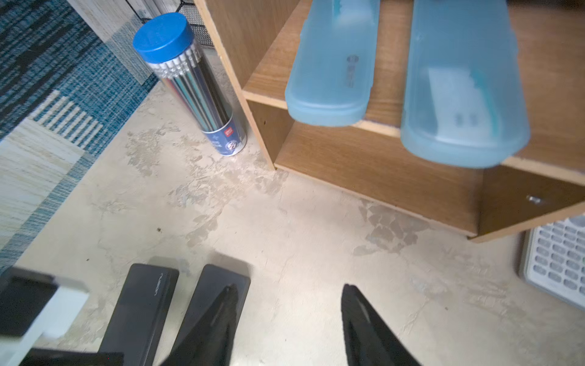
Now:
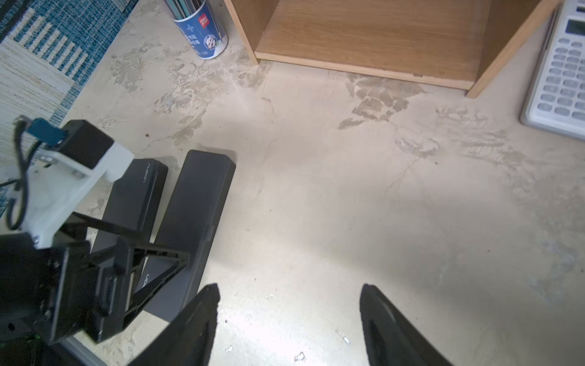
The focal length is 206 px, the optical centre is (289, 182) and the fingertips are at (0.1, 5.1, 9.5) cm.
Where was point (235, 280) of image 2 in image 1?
out of view
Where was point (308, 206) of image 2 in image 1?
[325, 341]
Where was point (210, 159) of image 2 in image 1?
[227, 279]
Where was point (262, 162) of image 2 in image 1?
[277, 280]
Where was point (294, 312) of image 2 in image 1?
out of view
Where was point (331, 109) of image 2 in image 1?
[345, 232]
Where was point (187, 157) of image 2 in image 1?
[203, 272]
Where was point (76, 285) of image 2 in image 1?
out of view
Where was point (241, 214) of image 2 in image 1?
[255, 341]
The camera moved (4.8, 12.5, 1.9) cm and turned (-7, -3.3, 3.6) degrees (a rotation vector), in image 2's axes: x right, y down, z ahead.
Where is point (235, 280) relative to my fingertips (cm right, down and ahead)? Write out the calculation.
Same point in image 1: out of view, so can't triangulate
Estimated depth ≈ 25.5 cm
Right of the camera ≈ -6.7 cm
Down from the camera ≈ 11.3 cm
Offset = (right, down, depth) - fingertips = (-6.7, 11.3, 25.5) - (0.1, 5.1, 9.5) = (-6.8, 6.2, 16.0) cm
Would the fingertips close on that exact spot? no
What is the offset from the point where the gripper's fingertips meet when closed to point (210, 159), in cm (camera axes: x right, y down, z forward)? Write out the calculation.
Same point in image 1: (227, 279)
Lens distortion: small, but non-square pixels can throw off triangulation
Estimated depth ≈ 28.5 cm
Right of the camera ≈ -10.9 cm
Down from the camera ≈ -2.9 cm
Offset = (right, down, depth) - fingertips = (-10.9, -2.9, 28.5) - (0.1, 5.1, 9.5) = (-11.0, -8.0, 19.0) cm
Would the fingertips close on that exact spot? no
